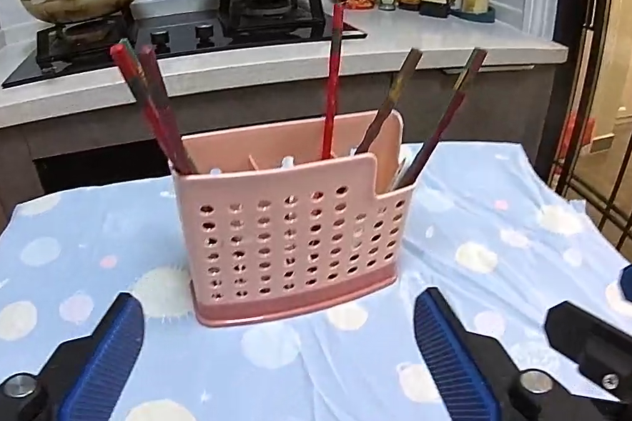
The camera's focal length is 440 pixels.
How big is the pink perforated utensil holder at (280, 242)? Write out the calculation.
Actual size ≈ 16.0 cm
Edges: (284, 122), (312, 311)
Size in pixels = sqrt((312 - 284)^2 + (311 - 122)^2) = 191 px
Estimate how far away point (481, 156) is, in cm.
56.6
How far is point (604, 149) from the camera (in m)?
2.01
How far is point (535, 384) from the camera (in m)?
0.07
